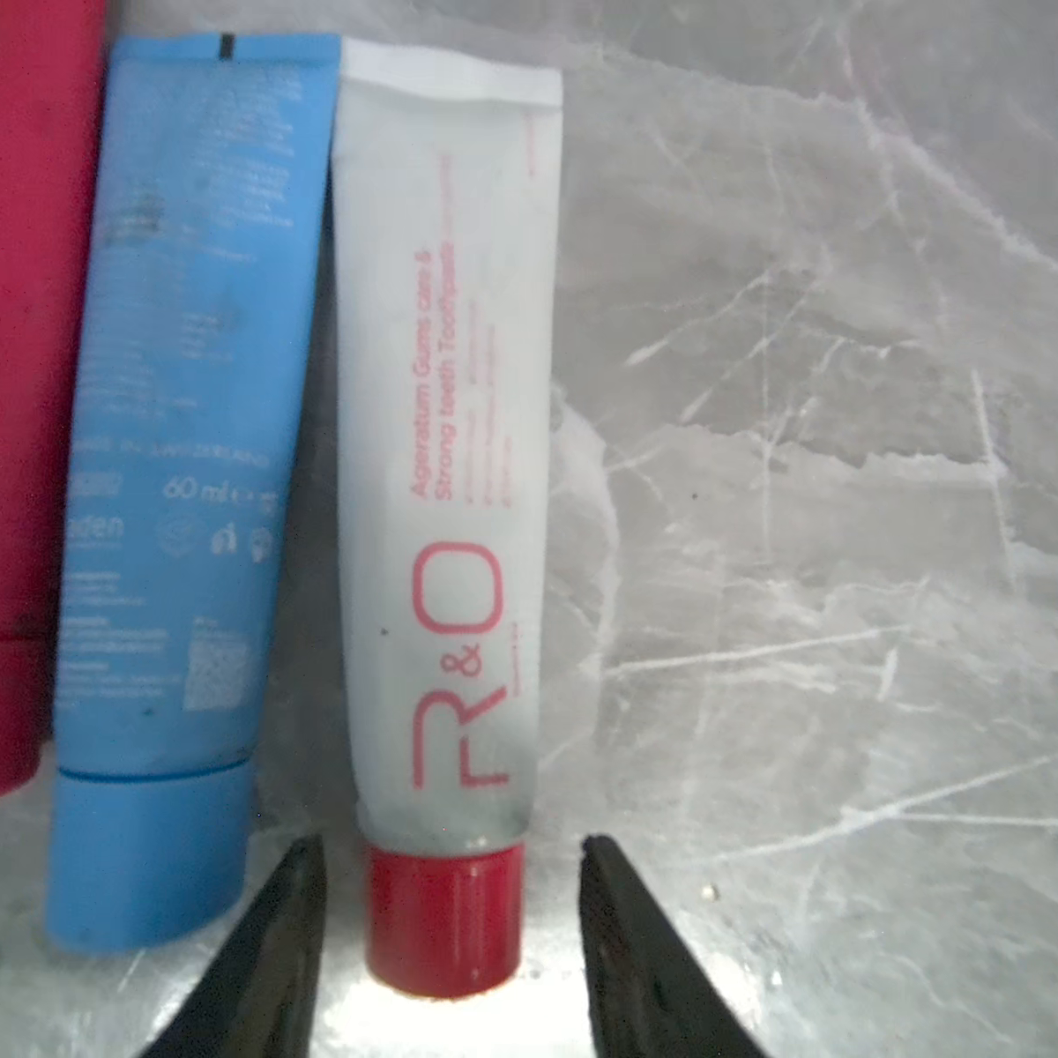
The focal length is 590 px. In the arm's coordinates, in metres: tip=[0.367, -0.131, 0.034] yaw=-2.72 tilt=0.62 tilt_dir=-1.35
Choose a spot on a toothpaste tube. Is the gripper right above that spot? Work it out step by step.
Toothpaste tube: at (447, 134)
Where the gripper would land: (468, 864)
Error right in the image ≈ -0.004 m
Error up in the image ≈ 0.121 m
Image right, in the arm's axes = (cos(yaw), sin(yaw)) = (cos(-2.72), sin(-2.72)) = (-0.912, -0.409)
Image up, in the arm's axes = (-sin(yaw), cos(yaw)) = (0.409, -0.912)
Move = error right * image right + error up * image up = -0.004 * (-0.912, -0.409) + 0.121 * (0.409, -0.912) = (0.053, -0.109) m
Target = tip + move = (0.367, -0.131) + (0.053, -0.109) = (0.420, -0.240) m
Distance to move = sqrt(0.053^2 + (-0.109)^2) = 0.121 m
Lined up (within 0.02 m)? 0.121 >= 0.02, so no
